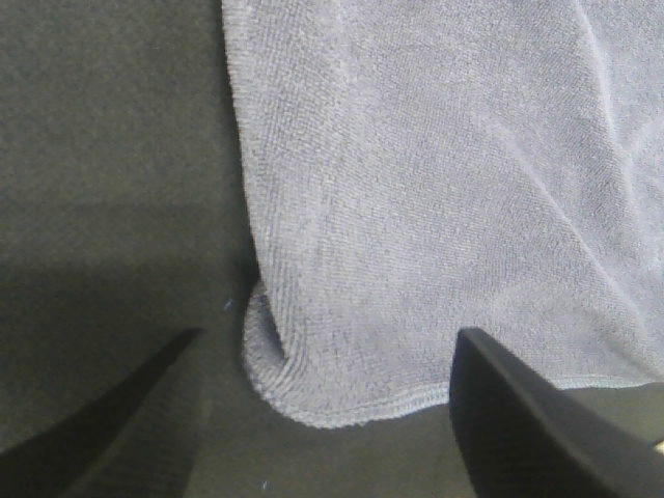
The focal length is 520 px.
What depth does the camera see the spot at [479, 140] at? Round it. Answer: About 8 in.
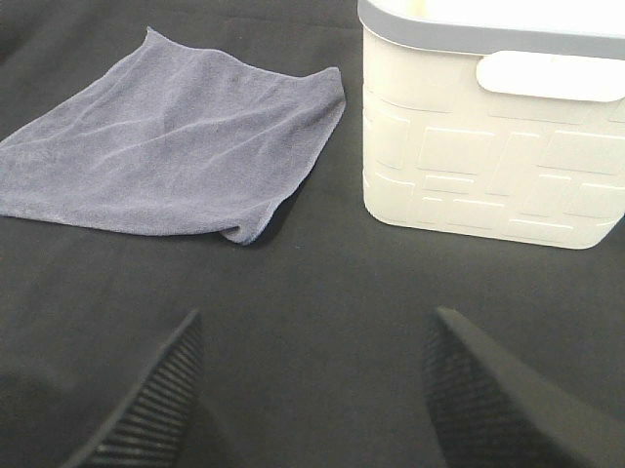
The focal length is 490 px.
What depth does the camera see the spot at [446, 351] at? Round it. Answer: About 4 in.
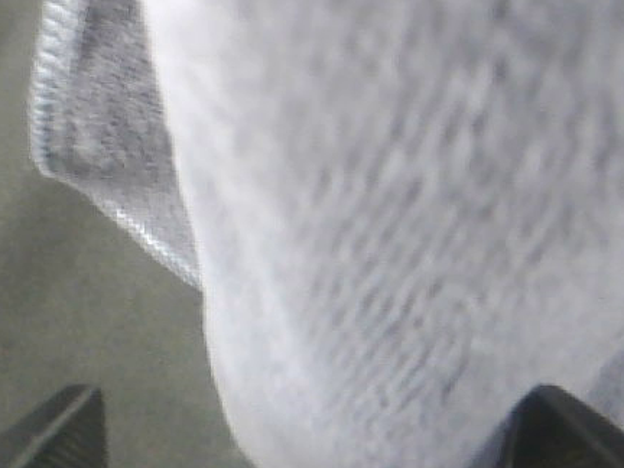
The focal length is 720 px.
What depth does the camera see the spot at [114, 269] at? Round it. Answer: About 9 in.
